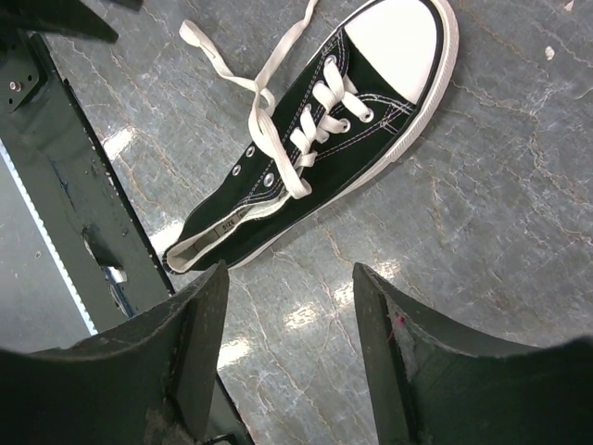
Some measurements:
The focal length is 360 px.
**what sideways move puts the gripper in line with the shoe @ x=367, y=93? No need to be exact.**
For the shoe @ x=367, y=93: 5 cm to the right.

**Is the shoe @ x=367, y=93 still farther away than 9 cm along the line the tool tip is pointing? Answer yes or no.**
yes

